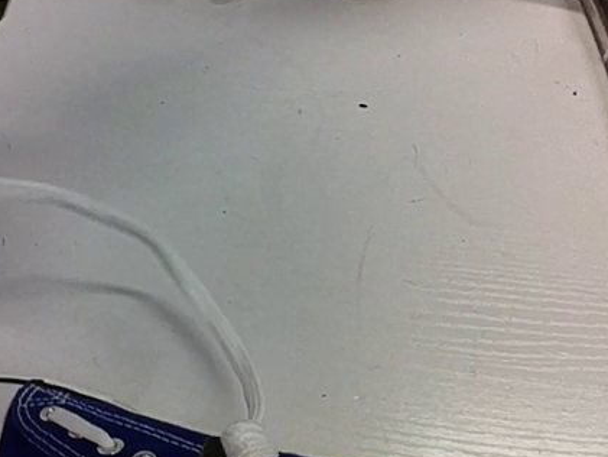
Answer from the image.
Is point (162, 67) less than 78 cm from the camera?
Yes.
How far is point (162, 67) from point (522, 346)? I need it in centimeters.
Around 28.6 cm.
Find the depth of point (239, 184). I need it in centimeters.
Around 26.9 cm.
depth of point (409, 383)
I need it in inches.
Around 8.3 in.
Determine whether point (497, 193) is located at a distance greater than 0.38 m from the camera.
No.
